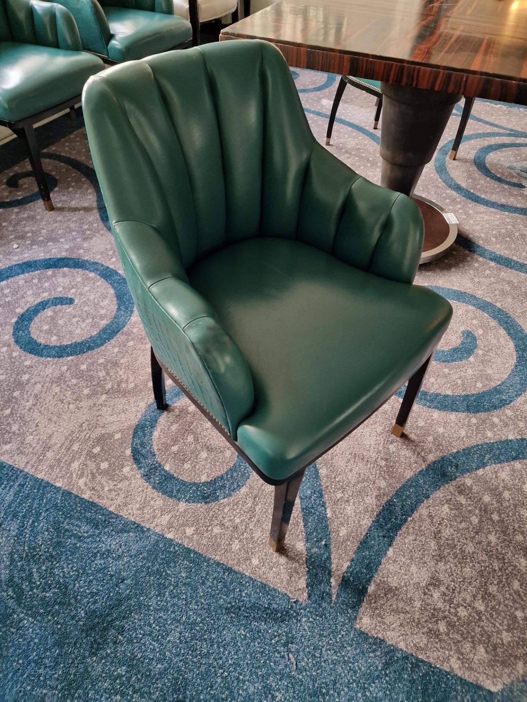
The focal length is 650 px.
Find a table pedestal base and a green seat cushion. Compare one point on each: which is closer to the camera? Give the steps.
Table pedestal base: at (415, 151), depth ~ 178.9 cm
Green seat cushion: at (313, 343), depth ~ 115.9 cm
Depths: 115.9 < 178.9
Closer to the camera: green seat cushion
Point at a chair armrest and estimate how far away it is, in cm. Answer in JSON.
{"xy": [184, 327], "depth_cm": 100.3}
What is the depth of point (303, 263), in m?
1.33
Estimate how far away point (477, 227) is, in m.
2.15
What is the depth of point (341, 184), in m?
1.31
